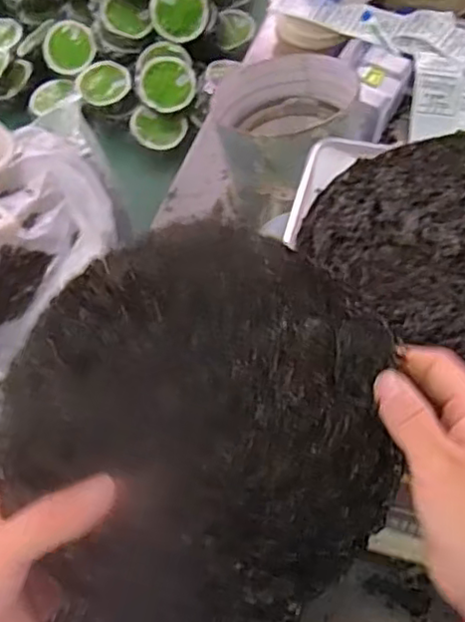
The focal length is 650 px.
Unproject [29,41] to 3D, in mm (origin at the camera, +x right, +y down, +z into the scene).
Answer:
(-707, -938, 2255)

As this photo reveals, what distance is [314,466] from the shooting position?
1.112 feet

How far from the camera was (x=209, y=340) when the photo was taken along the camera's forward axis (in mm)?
329

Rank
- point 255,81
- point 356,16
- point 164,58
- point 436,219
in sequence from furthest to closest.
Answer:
point 164,58 → point 356,16 → point 255,81 → point 436,219

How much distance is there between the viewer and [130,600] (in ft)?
1.06

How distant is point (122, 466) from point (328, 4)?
932 mm

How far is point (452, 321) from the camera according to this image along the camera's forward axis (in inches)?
18.51

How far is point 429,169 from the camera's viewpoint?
0.54 m

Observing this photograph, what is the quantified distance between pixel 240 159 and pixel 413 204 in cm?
33.5

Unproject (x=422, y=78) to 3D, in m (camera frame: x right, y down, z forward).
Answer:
(0.284, -0.347, 0.964)

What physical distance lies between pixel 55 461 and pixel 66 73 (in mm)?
2026

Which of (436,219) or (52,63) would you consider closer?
(436,219)

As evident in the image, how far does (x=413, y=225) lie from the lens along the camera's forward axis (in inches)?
20.35

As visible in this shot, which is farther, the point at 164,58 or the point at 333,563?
the point at 164,58

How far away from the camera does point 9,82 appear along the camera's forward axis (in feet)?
6.94

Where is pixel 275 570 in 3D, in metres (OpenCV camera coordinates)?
(0.022, 0.133, 0.339)

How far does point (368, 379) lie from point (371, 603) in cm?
43.4

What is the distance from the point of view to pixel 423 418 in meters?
0.31

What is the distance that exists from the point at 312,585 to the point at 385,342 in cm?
13.1

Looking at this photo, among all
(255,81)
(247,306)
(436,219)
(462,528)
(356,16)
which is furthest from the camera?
(356,16)

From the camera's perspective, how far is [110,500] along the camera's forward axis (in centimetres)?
30.1

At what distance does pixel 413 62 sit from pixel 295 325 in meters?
0.78

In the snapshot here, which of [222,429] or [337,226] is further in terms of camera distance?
[337,226]
